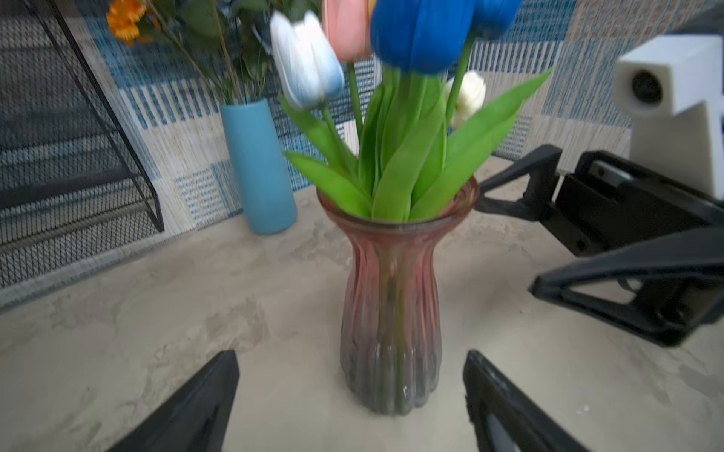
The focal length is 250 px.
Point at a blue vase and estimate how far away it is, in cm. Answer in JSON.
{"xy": [252, 142], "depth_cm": 39.5}
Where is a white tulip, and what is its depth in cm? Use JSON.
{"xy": [305, 58], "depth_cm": 12.7}
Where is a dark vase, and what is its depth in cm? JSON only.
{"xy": [390, 347], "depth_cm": 19.1}
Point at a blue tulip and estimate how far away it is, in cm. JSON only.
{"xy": [418, 30], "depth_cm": 9.5}
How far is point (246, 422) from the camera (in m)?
0.251
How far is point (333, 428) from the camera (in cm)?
24.2
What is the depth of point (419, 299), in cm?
17.9
